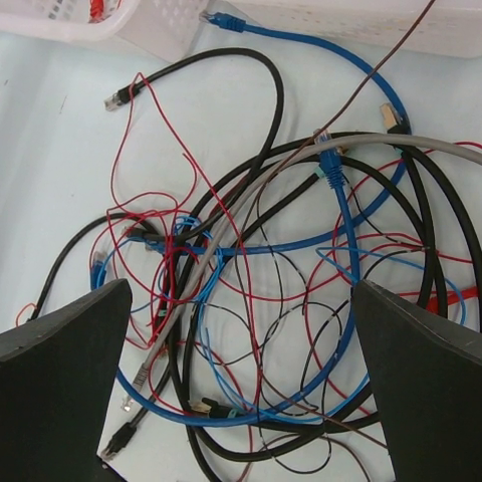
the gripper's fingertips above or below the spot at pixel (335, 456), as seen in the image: above
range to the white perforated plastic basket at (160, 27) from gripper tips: 28cm
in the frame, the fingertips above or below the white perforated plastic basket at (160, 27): below
